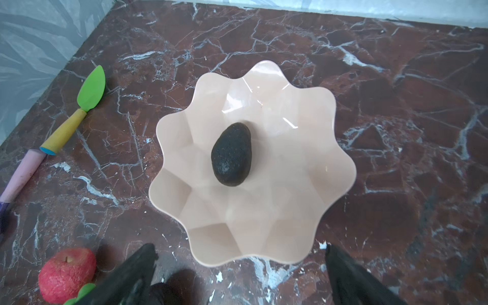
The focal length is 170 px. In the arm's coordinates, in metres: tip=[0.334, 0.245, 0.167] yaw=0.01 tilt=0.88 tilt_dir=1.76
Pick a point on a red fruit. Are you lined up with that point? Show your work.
Red fruit: at (68, 270)
Going straight down, the gripper lands at: (257, 240)
Offset right in the image: about -0.252 m
Offset up in the image: about -0.035 m
Image right, in the arm's axes = (cos(yaw), sin(yaw)) = (cos(0.01), sin(0.01)) = (1.000, 0.010)
Image up, in the arm's axes = (-sin(yaw), cos(yaw)) = (-0.010, 1.000)
Move = offset right * image right + offset up * image up = -0.252 * (1.000, 0.010) + (-0.035) * (-0.010, 1.000) = (-0.252, -0.038) m
New position = tip + move = (0.334, 0.245) + (-0.252, -0.038) = (0.082, 0.207) m
Length of the move = sqrt((-0.252)^2 + (-0.038)^2) = 0.255 m
Lined up (within 0.02 m)? 0.255 >= 0.02, so no
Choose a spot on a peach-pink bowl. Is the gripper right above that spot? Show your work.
Peach-pink bowl: at (256, 218)
Going straight down, the gripper lands at: (257, 240)
Offset right in the image: about -0.002 m
Offset up in the image: about 0.023 m
Image right, in the arm's axes = (cos(yaw), sin(yaw)) = (cos(0.01), sin(0.01)) = (1.000, 0.010)
Image up, in the arm's axes = (-sin(yaw), cos(yaw)) = (-0.010, 1.000)
Move = offset right * image right + offset up * image up = -0.002 * (1.000, 0.010) + 0.023 * (-0.010, 1.000) = (-0.002, 0.023) m
New position = tip + move = (0.334, 0.245) + (-0.002, 0.023) = (0.332, 0.268) m
Length of the move = sqrt((-0.002)^2 + 0.023^2) = 0.023 m
Lined up (within 0.02 m)? 0.023 >= 0.02, so no
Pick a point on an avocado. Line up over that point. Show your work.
Avocado: at (231, 156)
Going straight down, the gripper lands at: (257, 240)
Offset right in the image: about -0.027 m
Offset up in the image: about 0.092 m
Image right, in the arm's axes = (cos(yaw), sin(yaw)) = (cos(0.01), sin(0.01)) = (1.000, 0.010)
Image up, in the arm's axes = (-sin(yaw), cos(yaw)) = (-0.010, 1.000)
Move = offset right * image right + offset up * image up = -0.027 * (1.000, 0.010) + 0.092 * (-0.010, 1.000) = (-0.028, 0.092) m
New position = tip + move = (0.334, 0.245) + (-0.028, 0.092) = (0.306, 0.337) m
Length of the move = sqrt((-0.028)^2 + 0.092^2) = 0.096 m
Lined up to begin with (within 0.02 m)? 0.096 >= 0.02, so no
